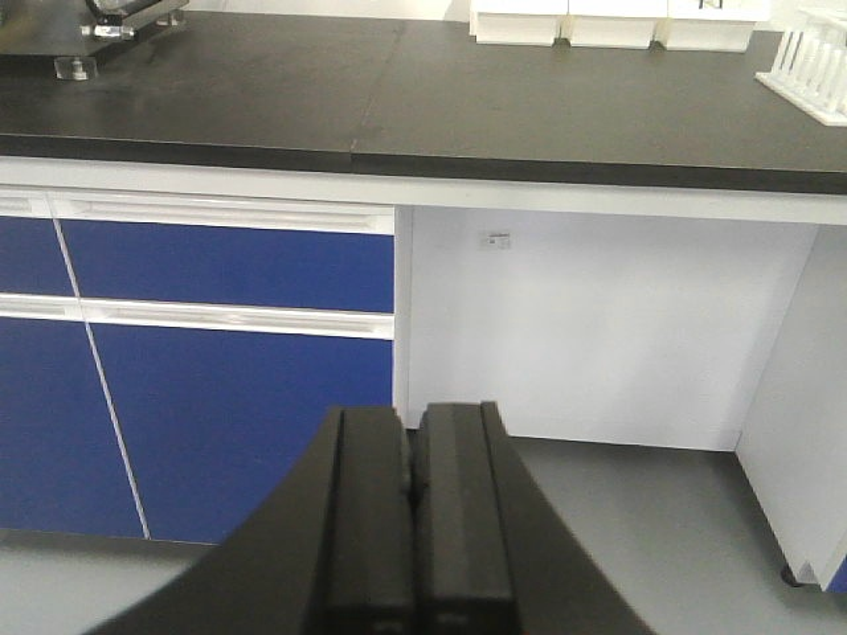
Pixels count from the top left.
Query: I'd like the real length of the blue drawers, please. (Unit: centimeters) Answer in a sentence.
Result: It comes to about 38.5 cm.
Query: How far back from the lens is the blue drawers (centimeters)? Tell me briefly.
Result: Approximately 78.0 cm.
